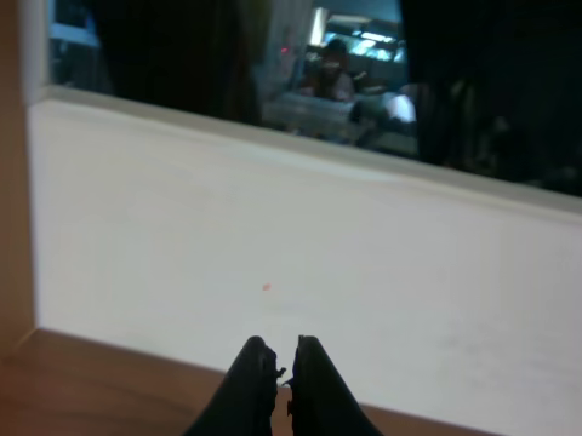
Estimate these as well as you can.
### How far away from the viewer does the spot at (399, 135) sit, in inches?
20.8 inches

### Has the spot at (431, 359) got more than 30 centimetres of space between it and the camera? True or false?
true

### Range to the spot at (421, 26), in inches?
19.3 inches

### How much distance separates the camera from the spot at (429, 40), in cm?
49.5 centimetres

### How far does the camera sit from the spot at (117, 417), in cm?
50.4 centimetres

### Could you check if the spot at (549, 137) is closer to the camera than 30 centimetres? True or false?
false

